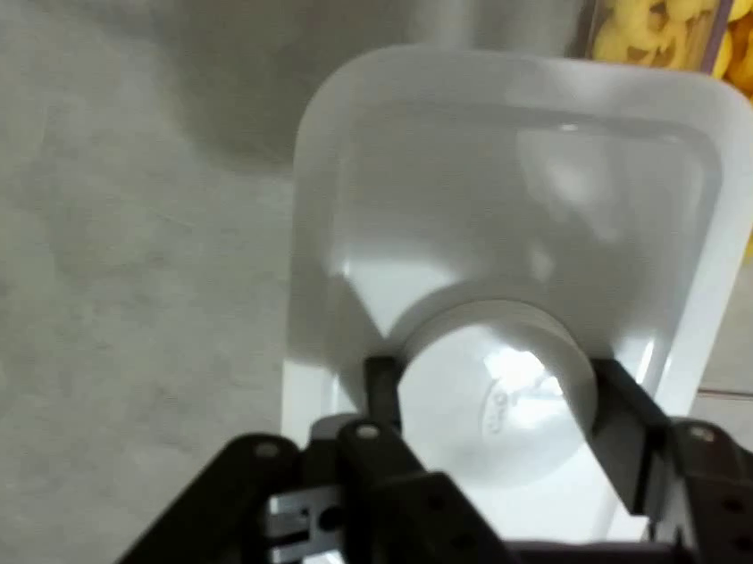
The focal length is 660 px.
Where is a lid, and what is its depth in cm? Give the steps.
Location: (510, 255)
Endpoints: (291, 273), (720, 318)
Size in the image = √((720 − 291)² + (318 − 273)²) = 431 px
True size ≈ 11.5 cm
Depth = focal length × true size ÷ size in the image = 660 × 11.5 ÷ 431 = 17.6 cm
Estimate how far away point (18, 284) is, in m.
0.401
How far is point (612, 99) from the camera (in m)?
0.151
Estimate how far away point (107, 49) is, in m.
0.334
